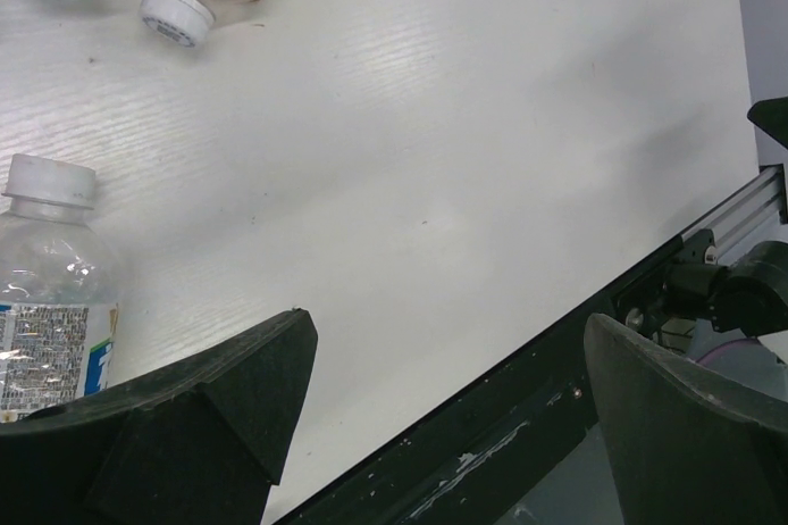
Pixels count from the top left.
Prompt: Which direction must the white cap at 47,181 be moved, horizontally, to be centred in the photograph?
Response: Right

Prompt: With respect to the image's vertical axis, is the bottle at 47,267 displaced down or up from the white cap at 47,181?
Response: Down

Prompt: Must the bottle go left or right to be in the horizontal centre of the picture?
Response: Right

